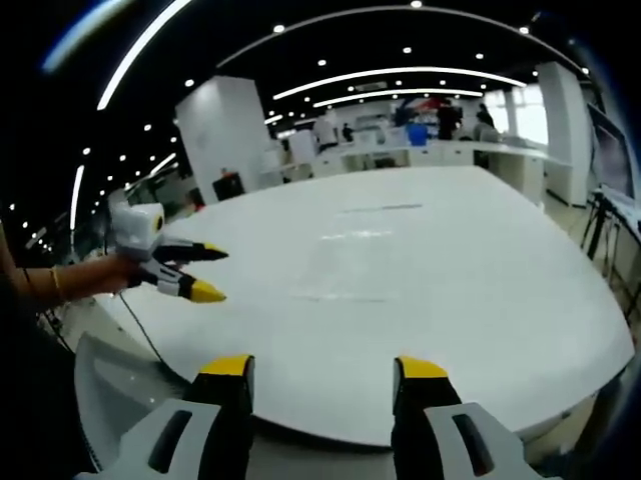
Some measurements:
(1) At what distance from the camera does the spot at pixel (395, 92) appear? Reply in plain English.
Solution: I'd estimate 353.6 centimeters.
(2) What is the depth value of the spot at pixel (286, 407)? Reply in plain English.
Solution: Somewhere near 20.3 centimeters.
(3) Which object has the greater depth, the spot at pixel (195, 336) or the spot at pixel (267, 432)? Reply in plain English.
Solution: The spot at pixel (195, 336) is deeper.
(4) In this picture, how far from the camera is the spot at pixel (272, 174)? Reply in plain English.
Solution: About 275.8 centimeters from the camera.
(5) Could you tell me how far apart the spot at pixel (257, 362) and the spot at pixel (286, 407) really are? Reply in plain English.
Solution: It's about 8.8 centimeters.
(6) Quick one: depth of the spot at pixel (257, 362)? Reply in plain English.
Solution: 27.0 centimeters from the camera.
(7) what depth is the spot at pixel (417, 313) at
Reply in plain English.
Solution: It's about 28.9 centimeters away.
